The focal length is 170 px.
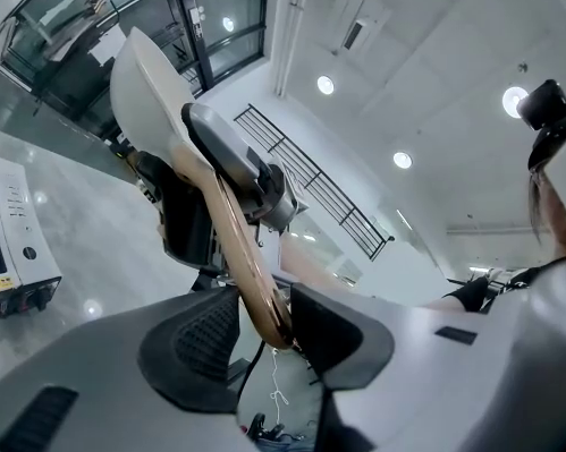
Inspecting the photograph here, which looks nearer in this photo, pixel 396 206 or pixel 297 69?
pixel 297 69

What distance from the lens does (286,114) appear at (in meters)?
4.646

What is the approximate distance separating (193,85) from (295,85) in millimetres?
3218

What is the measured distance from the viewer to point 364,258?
482.8 cm

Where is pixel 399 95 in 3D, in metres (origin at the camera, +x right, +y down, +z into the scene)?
(2.851, -2.927, 2.963)

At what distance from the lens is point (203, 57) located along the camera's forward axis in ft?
6.924

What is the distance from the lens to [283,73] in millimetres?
3721

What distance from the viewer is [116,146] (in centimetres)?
207.5

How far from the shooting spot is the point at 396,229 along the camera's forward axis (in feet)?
17.472

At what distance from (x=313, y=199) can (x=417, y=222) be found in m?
3.966

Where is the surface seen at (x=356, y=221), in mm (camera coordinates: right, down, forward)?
(2148, -99, 4869)

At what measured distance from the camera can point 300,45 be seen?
10.450 ft

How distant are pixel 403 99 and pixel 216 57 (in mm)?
4410

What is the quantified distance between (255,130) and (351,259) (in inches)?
181.56

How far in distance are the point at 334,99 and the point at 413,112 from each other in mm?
2170

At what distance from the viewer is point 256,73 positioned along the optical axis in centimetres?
335.2

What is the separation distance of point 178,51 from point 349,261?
620.6 cm

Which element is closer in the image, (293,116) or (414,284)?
(414,284)

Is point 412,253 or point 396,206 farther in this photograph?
point 396,206

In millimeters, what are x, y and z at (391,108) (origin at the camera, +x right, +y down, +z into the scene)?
(2794, -2805, 3321)

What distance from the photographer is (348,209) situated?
15.898 ft
